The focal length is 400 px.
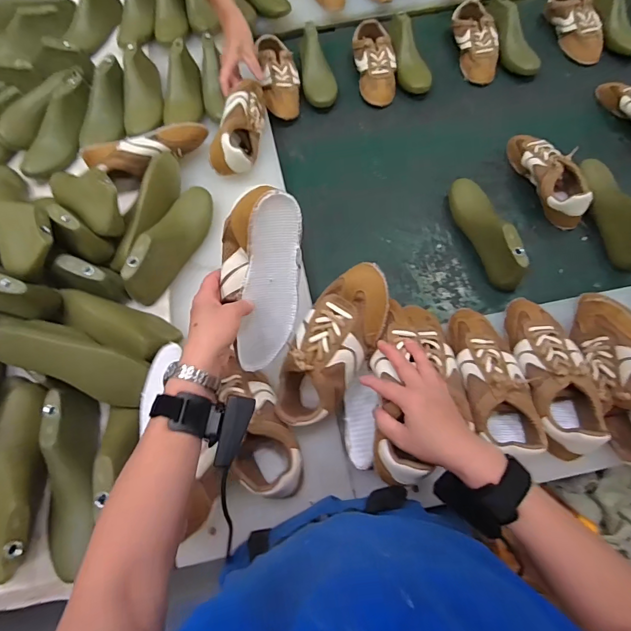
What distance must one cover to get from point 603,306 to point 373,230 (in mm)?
382

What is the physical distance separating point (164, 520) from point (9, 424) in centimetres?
33.5

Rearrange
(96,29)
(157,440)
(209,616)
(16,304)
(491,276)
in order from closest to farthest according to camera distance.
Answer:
(209,616)
(157,440)
(16,304)
(491,276)
(96,29)

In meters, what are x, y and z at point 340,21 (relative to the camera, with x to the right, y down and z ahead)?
(0.064, -0.752, 0.982)

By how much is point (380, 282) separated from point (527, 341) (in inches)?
10.18

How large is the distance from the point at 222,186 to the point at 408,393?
52.1 centimetres

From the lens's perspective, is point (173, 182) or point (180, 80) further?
point (180, 80)

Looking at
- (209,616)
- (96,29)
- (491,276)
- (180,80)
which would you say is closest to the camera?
(209,616)

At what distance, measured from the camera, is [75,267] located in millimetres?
598

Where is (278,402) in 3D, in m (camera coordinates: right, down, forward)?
(-0.050, 0.114, 0.532)

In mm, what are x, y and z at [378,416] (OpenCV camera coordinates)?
(69, 111, 452)

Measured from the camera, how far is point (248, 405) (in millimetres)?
416

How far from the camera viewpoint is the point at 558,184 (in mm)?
736

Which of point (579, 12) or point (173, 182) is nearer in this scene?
point (173, 182)

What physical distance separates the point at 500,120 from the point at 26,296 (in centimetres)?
96.4

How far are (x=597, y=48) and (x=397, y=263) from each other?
755 millimetres

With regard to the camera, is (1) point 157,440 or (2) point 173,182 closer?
(1) point 157,440

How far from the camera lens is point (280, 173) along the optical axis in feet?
2.54

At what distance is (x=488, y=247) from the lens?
688mm

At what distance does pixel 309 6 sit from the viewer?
0.94m

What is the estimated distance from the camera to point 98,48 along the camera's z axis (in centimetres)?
91.9

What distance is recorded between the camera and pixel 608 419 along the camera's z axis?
0.57 metres

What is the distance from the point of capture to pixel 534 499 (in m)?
0.38
